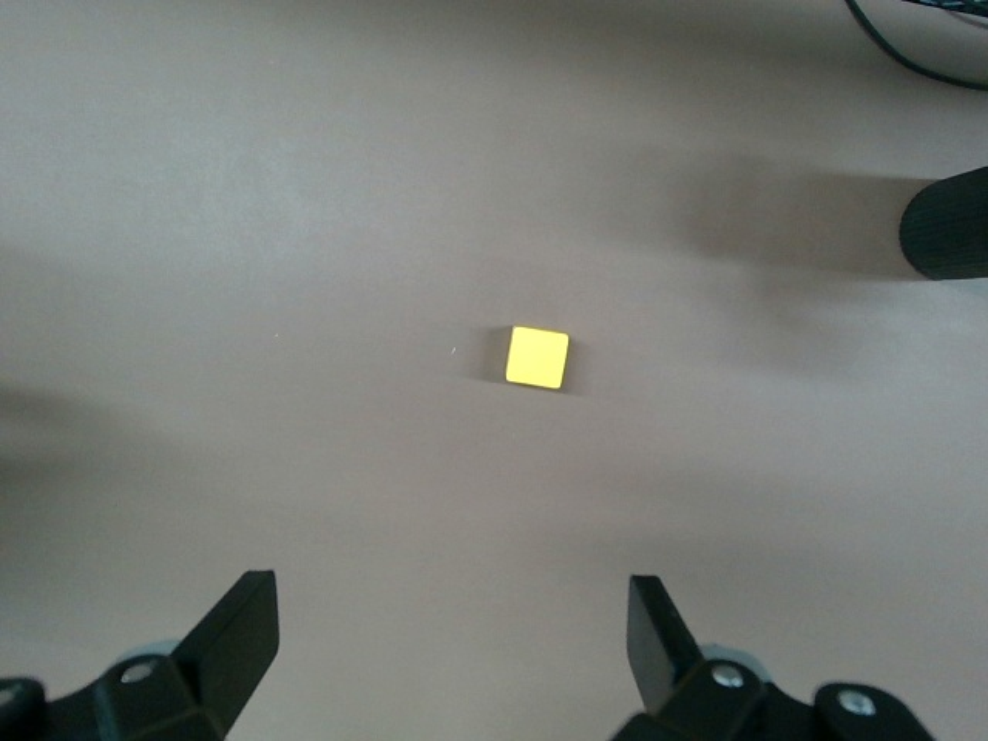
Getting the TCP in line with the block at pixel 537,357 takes 2 inches to the right and 1 inch up.
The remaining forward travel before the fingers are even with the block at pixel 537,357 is 15 inches.
